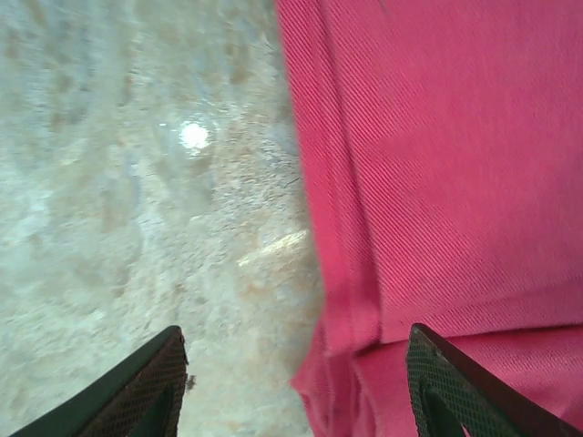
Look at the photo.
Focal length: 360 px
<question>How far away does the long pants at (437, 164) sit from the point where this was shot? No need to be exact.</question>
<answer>~15 centimetres</answer>
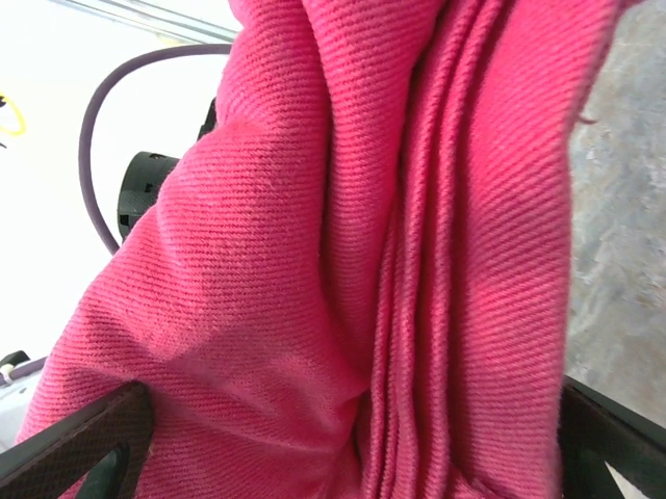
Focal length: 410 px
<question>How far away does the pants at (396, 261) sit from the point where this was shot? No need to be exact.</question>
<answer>~8 centimetres</answer>
